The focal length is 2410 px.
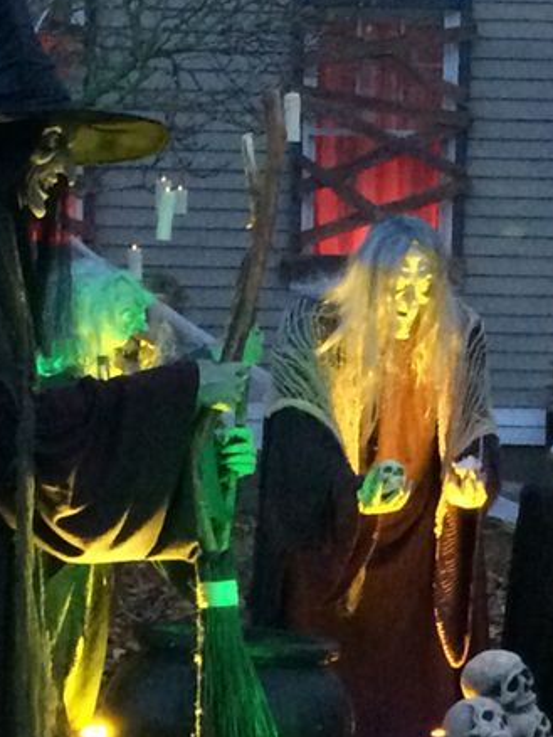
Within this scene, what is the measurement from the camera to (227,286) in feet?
47.9

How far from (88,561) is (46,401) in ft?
1.36

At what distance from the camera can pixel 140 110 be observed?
12596mm

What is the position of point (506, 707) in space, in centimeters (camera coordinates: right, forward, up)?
(76, 788, -112)

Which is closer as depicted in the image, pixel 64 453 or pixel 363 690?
pixel 64 453

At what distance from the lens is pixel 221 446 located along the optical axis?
5.72 m

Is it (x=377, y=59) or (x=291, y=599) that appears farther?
(x=377, y=59)

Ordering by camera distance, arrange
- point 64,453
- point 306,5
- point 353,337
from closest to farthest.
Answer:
point 64,453, point 353,337, point 306,5

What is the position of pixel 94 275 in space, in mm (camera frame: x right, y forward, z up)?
(-578, 7714, 296)

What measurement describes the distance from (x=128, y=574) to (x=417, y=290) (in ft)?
15.2

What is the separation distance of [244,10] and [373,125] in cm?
210

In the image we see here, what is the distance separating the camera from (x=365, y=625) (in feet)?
26.8

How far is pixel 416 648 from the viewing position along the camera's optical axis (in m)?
8.22

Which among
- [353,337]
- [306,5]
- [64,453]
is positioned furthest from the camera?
[306,5]

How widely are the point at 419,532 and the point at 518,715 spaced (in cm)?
74

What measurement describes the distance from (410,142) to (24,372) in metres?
9.31

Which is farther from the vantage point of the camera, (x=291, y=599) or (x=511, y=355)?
(x=511, y=355)

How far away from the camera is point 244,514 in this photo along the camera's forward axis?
41.8 ft

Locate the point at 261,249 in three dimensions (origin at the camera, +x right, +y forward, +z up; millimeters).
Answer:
(-34, 5462, 267)

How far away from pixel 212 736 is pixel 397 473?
7.68 feet

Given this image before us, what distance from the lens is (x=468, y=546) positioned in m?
8.17

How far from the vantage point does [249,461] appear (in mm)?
5745

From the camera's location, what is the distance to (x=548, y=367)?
1476 cm
